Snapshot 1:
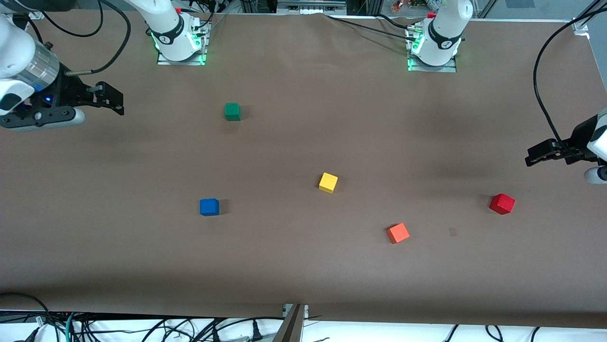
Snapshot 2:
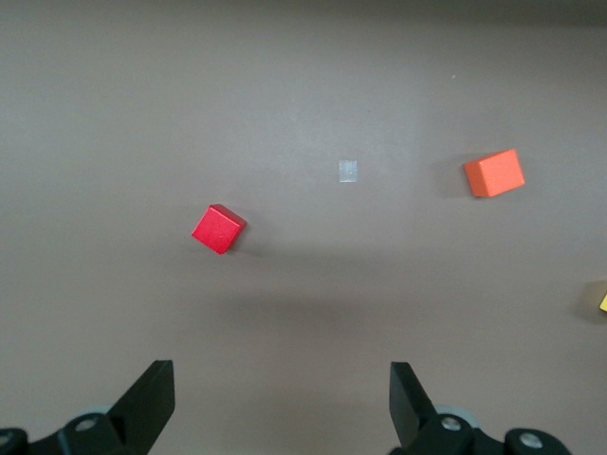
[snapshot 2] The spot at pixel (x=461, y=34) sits 500 millimeters from the camera.
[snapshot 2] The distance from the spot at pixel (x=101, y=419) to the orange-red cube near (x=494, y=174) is 490 millimeters.
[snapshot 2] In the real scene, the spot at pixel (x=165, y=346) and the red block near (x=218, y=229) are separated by 210 millimeters, point to point.
